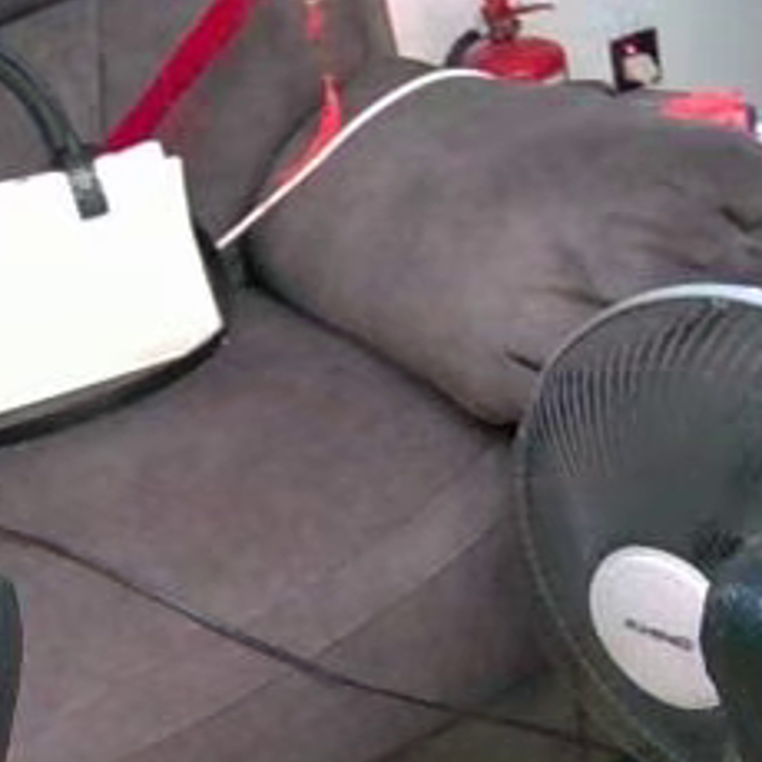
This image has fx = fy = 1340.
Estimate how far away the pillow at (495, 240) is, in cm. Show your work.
Real span ≈ 32.5 cm
Edges: (335, 324), (714, 126)
Span in the image = √((714 - 335)² + (324 - 126)²) = 428 px
Distance = focal length × real span / span in the image = 1340 × 32.5 / 428 = 101.8 cm
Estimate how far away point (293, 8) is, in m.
1.229
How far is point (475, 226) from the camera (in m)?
0.966
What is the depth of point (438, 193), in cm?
102.7
